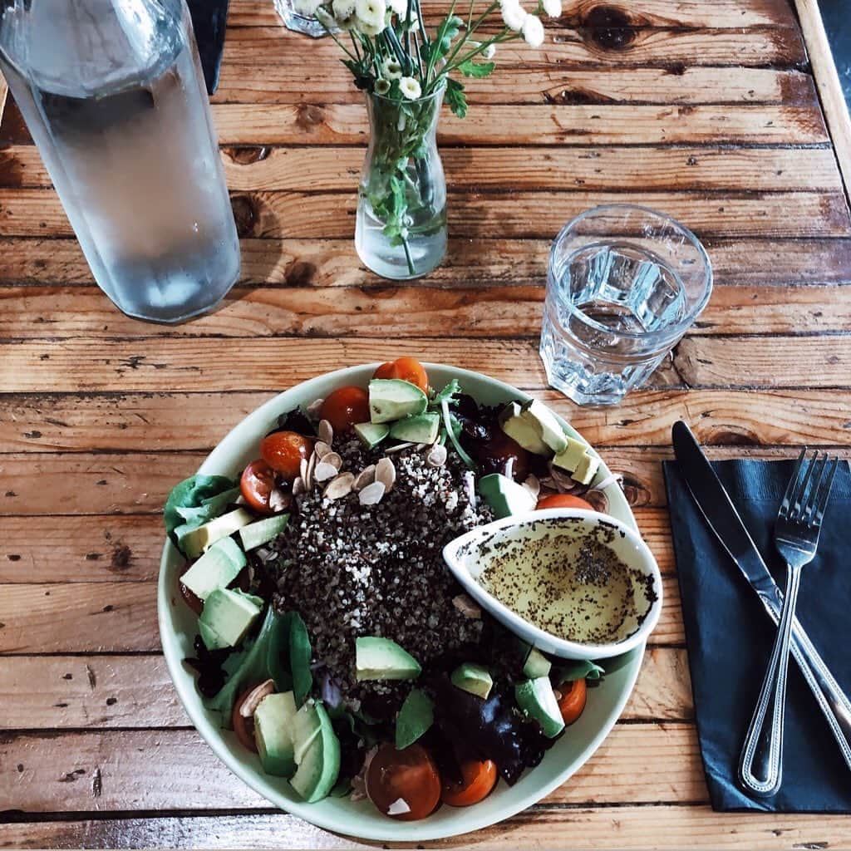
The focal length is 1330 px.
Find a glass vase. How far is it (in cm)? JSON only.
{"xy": [402, 189], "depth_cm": 73.8}
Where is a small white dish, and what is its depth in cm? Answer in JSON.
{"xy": [551, 535], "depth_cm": 66.4}
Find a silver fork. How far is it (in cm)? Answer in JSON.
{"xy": [774, 684], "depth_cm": 68.0}
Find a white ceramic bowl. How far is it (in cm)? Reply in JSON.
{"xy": [361, 809], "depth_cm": 62.6}
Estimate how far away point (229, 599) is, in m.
0.640
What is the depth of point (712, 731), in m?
0.678
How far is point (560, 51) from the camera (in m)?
0.912
